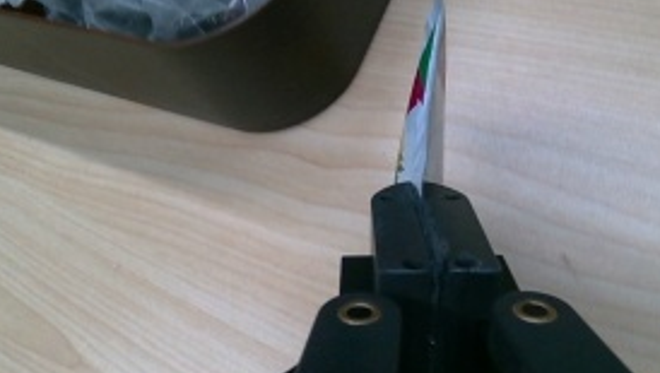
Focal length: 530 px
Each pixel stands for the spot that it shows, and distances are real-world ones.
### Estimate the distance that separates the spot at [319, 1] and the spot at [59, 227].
Approx. 6.1 in.

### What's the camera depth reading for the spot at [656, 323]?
Approx. 5.9 in.

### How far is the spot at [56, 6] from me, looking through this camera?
Approx. 8.3 in.

